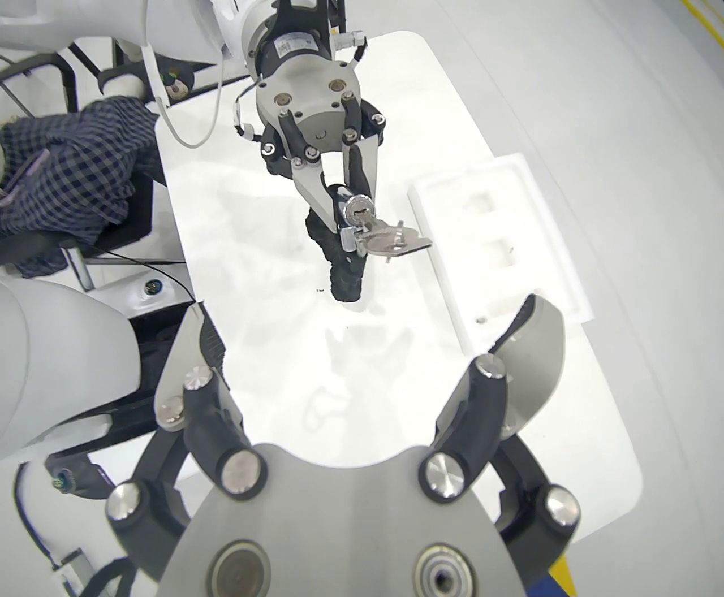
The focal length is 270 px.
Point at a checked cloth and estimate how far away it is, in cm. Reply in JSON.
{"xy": [67, 168], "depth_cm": 41.9}
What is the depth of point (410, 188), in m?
0.475
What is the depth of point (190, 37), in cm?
23.9
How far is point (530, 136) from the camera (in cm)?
118.1
